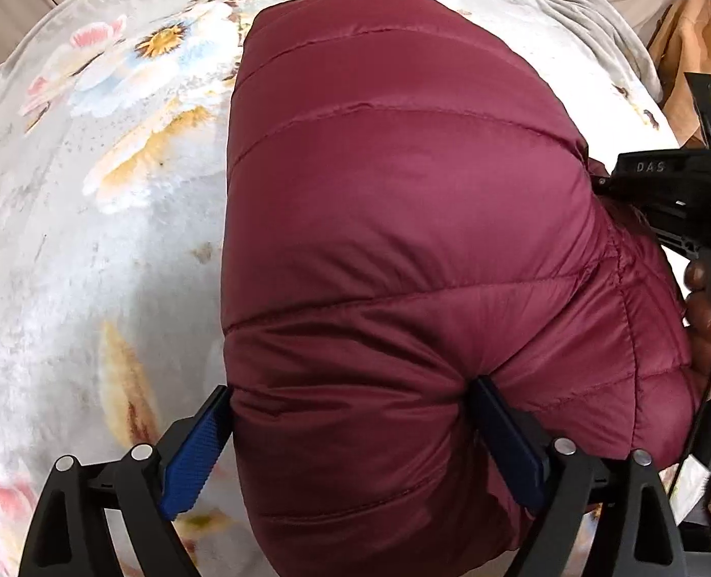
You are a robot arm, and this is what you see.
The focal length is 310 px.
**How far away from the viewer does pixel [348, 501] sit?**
7.9 cm

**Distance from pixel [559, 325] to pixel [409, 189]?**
7.9 cm

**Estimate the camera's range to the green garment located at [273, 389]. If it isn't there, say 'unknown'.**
unknown

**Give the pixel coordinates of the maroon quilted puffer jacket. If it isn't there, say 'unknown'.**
[401, 252]

